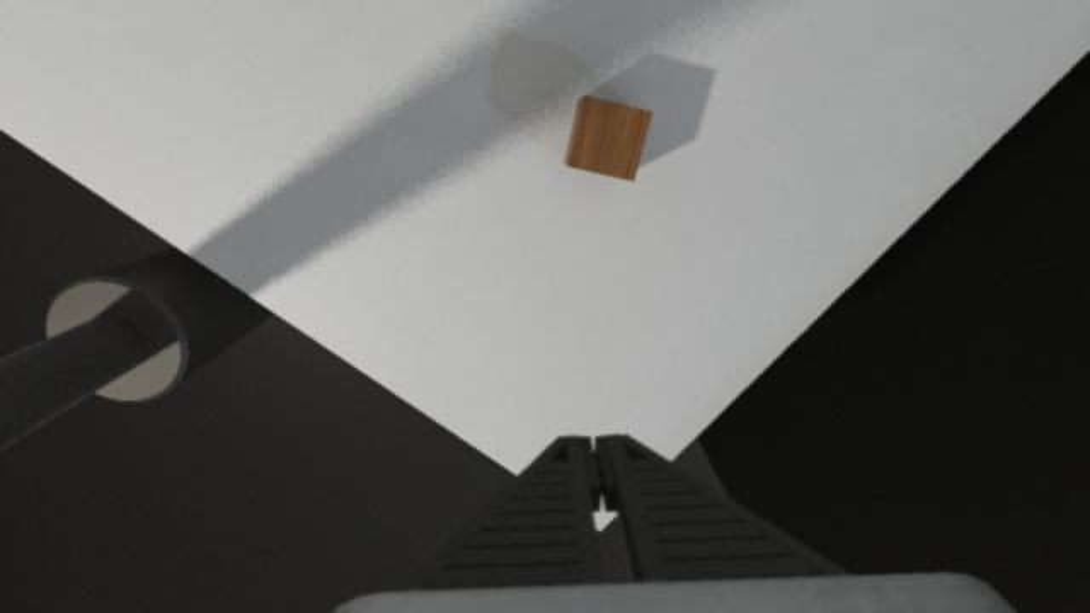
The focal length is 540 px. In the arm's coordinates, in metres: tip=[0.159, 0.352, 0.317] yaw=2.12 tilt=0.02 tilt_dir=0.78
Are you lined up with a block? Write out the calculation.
Block: pixel (607, 138)
Where the gripper would land: (548, 223)
Error right in the picture ~ 0.033 m
Error up in the picture ~ 0.054 m
Picture right, in the arm's axes = (cos(yaw), sin(yaw)) = (cos(2.12), sin(2.12)) = (-0.522, 0.853)
Picture up, in the arm's axes = (-sin(yaw), cos(yaw)) = (-0.853, -0.522)
Move = error right * picture right + error up * picture up = 0.033 * (-0.522, 0.853) + 0.054 * (-0.853, -0.522) = (-0.063, 0.000) m
New position = tip + move = (0.159, 0.352) + (-0.063, 0.000) = (0.096, 0.352) m
Length of the move = sqrt((-0.063)**2 + 0.000**2) = 0.063 m
Lined up (within 0.02 m)? 0.063 >= 0.02, so no
